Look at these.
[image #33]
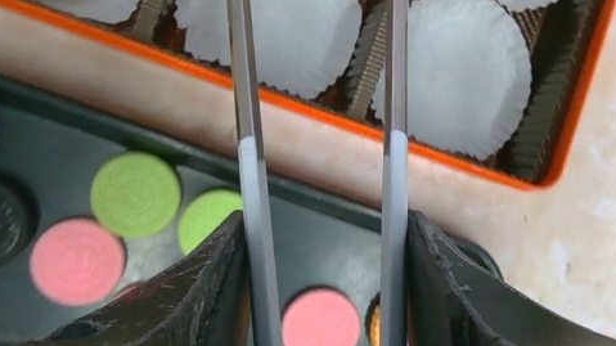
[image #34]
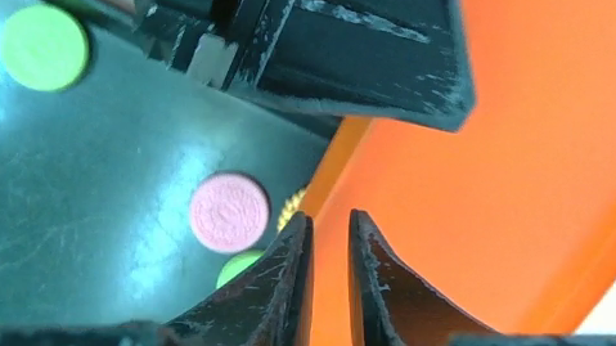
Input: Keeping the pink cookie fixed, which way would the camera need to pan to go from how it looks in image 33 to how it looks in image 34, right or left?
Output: Left.
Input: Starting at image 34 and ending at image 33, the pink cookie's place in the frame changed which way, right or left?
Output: Left.
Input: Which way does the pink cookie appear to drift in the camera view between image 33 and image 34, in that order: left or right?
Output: Right.
